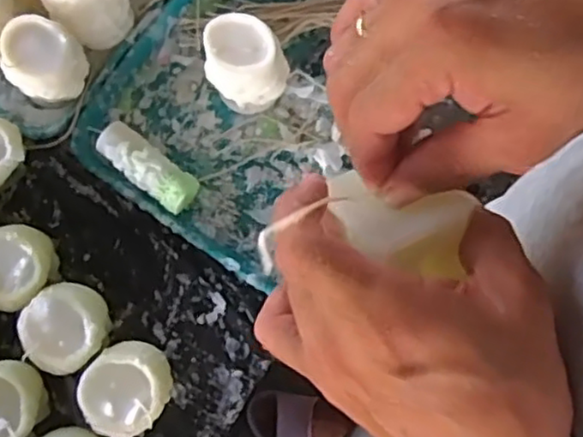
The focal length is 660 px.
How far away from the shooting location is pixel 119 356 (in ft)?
1.83

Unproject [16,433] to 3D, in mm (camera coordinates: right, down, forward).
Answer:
(-226, 176, 536)

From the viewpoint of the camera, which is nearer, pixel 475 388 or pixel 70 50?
pixel 475 388

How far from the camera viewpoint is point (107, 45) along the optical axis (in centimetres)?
65.6

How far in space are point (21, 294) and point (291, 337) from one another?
1.189 feet

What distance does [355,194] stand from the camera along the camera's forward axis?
0.29 meters

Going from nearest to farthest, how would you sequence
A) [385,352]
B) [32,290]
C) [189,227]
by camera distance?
1. [385,352]
2. [32,290]
3. [189,227]

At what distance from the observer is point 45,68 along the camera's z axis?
1.875 ft

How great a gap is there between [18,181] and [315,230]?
50.2cm

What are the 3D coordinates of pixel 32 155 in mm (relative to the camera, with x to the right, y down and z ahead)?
(-259, -63, 643)

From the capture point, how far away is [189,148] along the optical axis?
2.154ft

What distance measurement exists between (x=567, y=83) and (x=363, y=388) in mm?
128

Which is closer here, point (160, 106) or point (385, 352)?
point (385, 352)

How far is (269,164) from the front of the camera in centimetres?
66.2

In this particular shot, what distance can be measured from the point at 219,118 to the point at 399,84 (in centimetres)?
44.4

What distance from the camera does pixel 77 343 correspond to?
552 millimetres

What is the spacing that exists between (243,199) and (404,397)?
43.6cm

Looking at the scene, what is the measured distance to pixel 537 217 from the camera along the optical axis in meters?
0.32

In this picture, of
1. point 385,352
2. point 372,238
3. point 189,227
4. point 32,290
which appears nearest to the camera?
point 385,352

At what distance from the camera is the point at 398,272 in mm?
243

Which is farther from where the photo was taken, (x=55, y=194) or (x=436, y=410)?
(x=55, y=194)

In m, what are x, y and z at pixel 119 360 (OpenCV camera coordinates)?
(-0.145, 0.119, 0.553)
